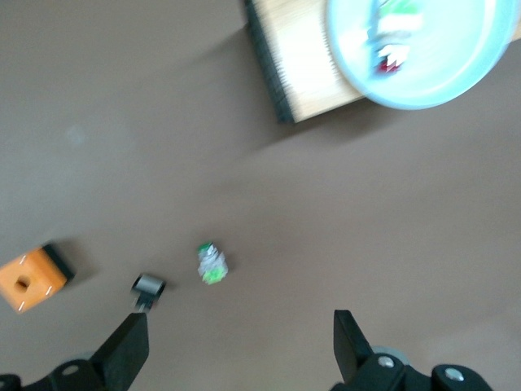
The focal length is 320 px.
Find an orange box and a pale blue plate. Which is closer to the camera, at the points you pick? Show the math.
Orange box: at (38, 273), depth ≈ 50.5 cm
Pale blue plate: at (464, 37), depth ≈ 33.0 cm
Compare the depths: 33.0 < 50.5
Closer: pale blue plate
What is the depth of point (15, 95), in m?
0.500
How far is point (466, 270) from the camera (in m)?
0.569
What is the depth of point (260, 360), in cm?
62.0
